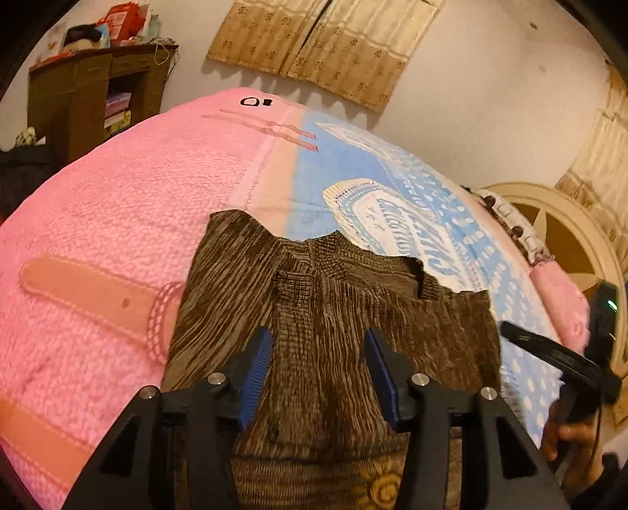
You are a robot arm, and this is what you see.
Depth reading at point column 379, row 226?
I'd estimate 338 millimetres.
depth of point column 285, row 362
Roughly 141 millimetres from the viewpoint.
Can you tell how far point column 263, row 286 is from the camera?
The depth is 172 millimetres.
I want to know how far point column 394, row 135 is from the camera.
Its depth is about 1771 millimetres.
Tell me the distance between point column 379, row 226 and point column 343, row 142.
435 millimetres or so.
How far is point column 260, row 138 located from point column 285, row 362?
Best guess: 405 millimetres.
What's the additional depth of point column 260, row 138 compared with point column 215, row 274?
240 millimetres behind.
